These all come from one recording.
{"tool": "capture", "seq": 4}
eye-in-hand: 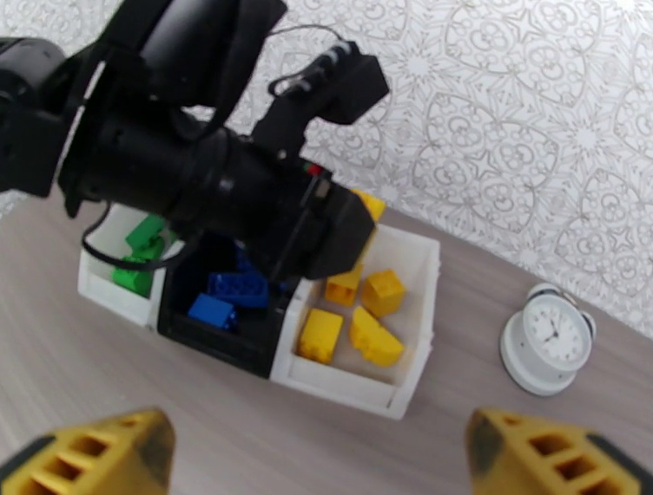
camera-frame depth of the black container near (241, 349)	11.9 inches
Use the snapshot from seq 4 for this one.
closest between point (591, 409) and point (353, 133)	point (591, 409)
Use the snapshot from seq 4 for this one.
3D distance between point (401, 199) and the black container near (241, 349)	14.3 inches
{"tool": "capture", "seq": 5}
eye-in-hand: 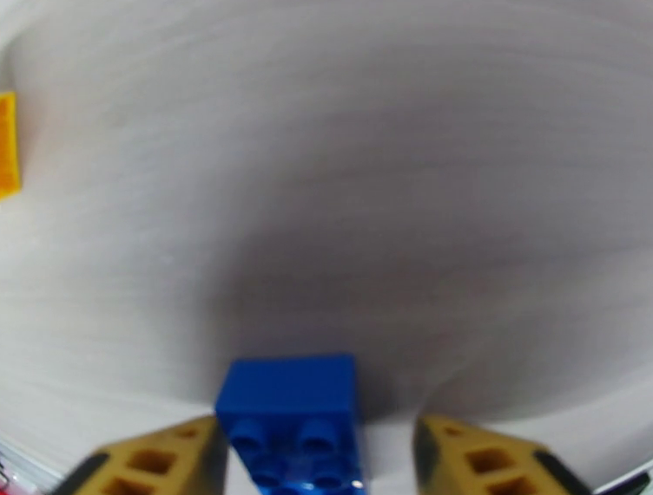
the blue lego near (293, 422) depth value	2.7 inches
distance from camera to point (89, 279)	3.3 inches
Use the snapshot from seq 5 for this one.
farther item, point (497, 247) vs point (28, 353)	point (28, 353)
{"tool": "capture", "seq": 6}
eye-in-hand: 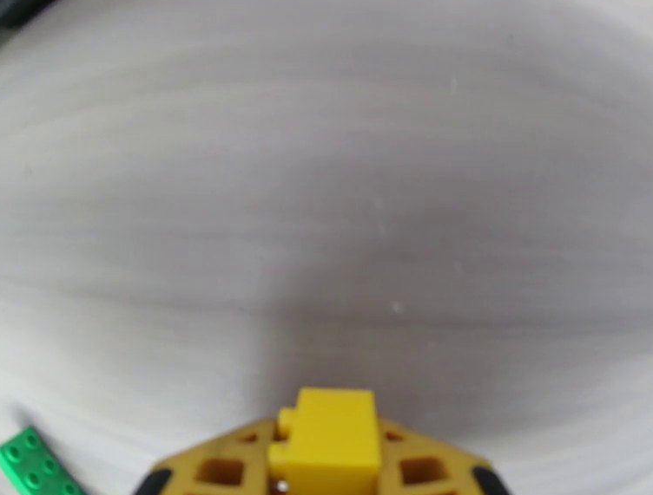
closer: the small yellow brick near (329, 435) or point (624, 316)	the small yellow brick near (329, 435)
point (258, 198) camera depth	4.0 inches
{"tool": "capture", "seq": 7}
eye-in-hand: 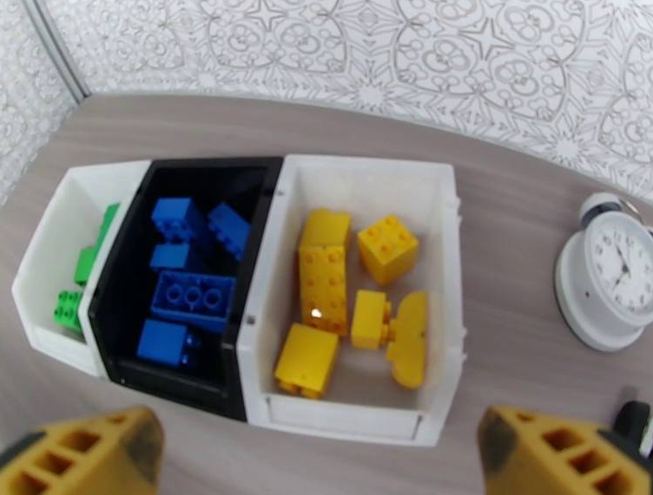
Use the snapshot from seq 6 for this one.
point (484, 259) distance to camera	3.8 inches
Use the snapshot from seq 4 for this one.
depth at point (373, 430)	11.8 inches
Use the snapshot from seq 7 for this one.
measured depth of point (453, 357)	6.9 inches
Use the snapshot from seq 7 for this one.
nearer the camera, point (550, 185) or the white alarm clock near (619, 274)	the white alarm clock near (619, 274)
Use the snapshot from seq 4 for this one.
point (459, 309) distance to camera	16.3 inches
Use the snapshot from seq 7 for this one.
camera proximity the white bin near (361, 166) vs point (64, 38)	the white bin near (361, 166)
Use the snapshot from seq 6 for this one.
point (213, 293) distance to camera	4.1 inches
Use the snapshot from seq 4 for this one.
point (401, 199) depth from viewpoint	22.2 inches
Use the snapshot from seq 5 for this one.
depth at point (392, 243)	2.9 inches
